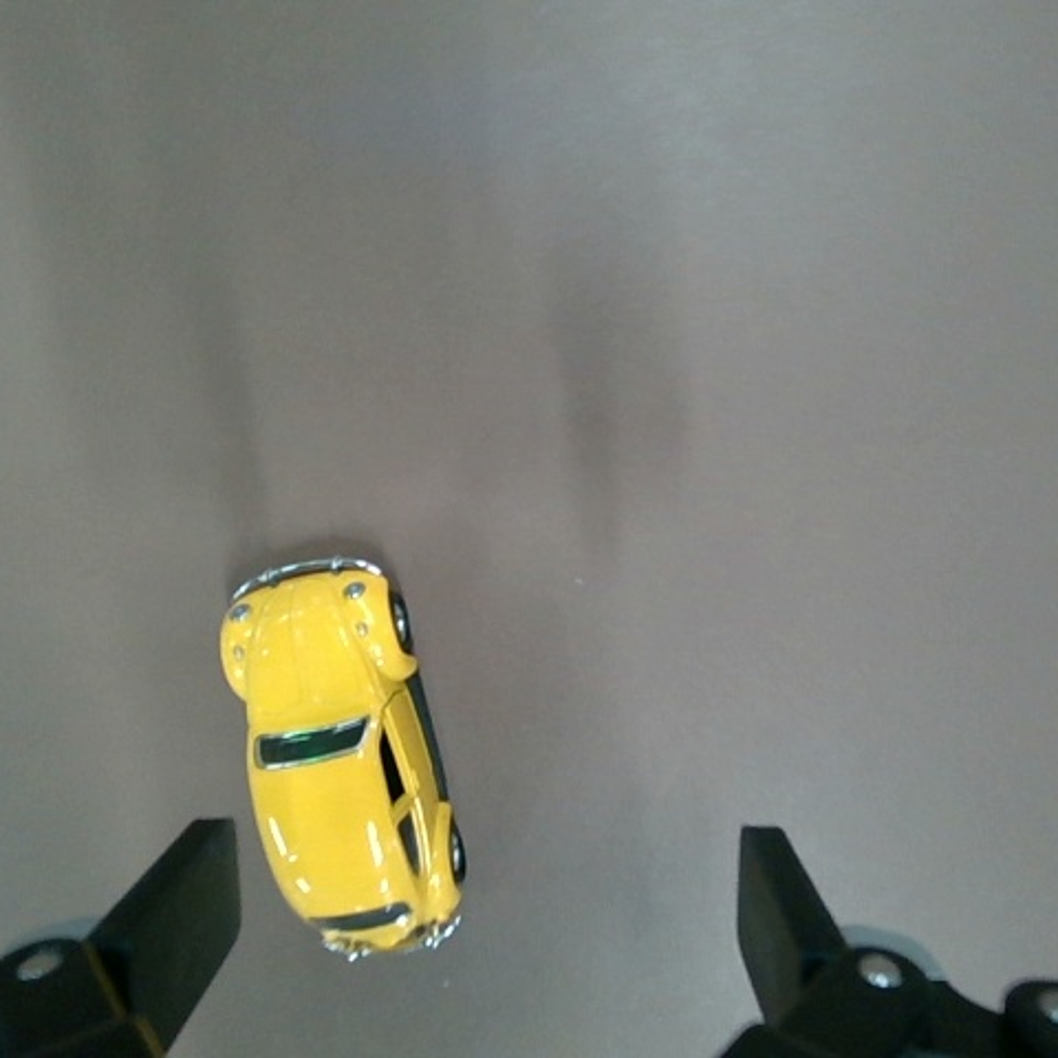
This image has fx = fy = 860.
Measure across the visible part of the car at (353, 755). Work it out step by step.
True span ≈ 5.0 cm
Endpoints: (250, 781), (434, 736)
Apparent span = √((434 − 250)² + (781 − 736)²) = 189 px
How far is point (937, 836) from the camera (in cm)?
24.0
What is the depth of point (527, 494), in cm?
22.8
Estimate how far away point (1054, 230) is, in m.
0.214
